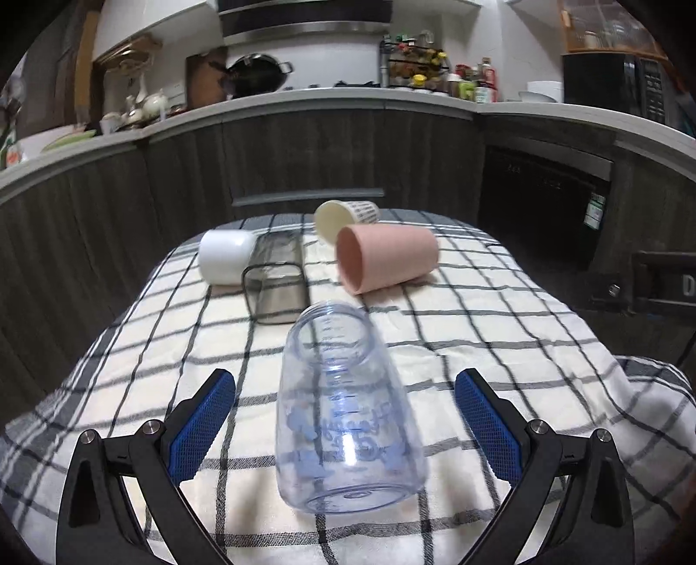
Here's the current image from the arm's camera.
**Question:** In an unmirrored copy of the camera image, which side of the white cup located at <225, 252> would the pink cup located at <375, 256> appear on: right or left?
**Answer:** Right.

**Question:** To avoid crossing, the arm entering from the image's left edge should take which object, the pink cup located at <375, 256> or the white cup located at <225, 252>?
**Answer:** The white cup.

